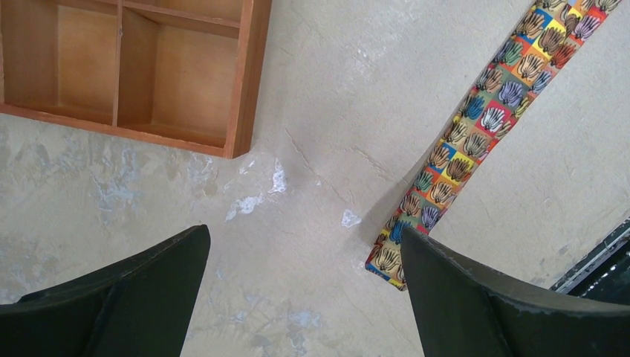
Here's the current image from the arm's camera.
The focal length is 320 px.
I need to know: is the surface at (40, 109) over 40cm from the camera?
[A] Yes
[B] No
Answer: B
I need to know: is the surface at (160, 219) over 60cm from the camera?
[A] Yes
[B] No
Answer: B
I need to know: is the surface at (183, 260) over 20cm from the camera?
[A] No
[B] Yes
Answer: A
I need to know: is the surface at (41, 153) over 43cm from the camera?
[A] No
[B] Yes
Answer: A
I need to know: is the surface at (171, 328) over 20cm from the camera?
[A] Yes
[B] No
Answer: B
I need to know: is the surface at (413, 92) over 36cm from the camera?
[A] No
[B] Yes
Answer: A
